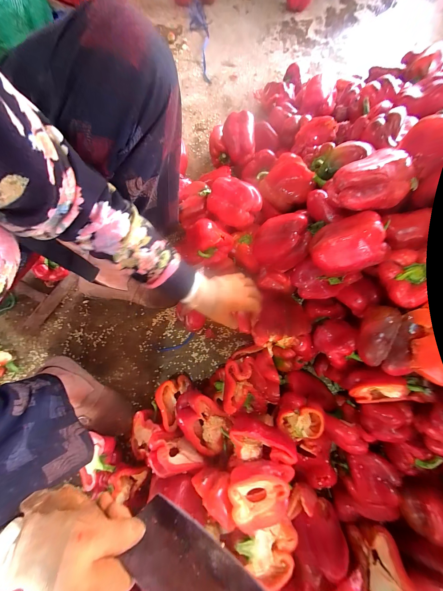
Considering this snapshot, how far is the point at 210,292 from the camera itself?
38.2 centimetres

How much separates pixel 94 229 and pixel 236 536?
52.0 cm

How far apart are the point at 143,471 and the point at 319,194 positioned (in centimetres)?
67.0

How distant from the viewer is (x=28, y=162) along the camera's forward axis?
14.9cm

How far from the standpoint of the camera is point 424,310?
0.334 metres

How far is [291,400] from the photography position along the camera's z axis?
0.422 metres

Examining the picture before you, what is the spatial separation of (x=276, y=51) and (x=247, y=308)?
1067mm

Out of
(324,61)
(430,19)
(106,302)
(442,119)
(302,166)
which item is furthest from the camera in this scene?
(430,19)

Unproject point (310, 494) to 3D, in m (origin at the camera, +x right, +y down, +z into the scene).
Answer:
(0.176, 0.396, 0.426)

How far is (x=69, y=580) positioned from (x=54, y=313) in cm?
50.5

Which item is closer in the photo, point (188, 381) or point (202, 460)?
point (202, 460)

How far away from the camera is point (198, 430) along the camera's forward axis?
444 mm

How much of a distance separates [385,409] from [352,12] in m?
1.575

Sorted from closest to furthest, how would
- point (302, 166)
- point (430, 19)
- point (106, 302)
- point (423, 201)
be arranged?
1. point (423, 201)
2. point (302, 166)
3. point (106, 302)
4. point (430, 19)

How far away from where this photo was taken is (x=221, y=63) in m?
0.769

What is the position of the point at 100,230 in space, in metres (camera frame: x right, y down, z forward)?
(-0.156, -0.083, 0.275)

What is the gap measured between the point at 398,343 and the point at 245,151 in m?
0.551

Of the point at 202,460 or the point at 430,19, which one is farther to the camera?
the point at 430,19

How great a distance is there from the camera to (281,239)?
1.384ft

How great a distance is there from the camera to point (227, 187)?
0.458 metres

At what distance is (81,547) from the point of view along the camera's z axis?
21.5 cm

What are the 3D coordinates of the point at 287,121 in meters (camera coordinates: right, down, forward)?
(0.179, -0.475, 0.582)

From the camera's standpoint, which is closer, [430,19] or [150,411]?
[150,411]
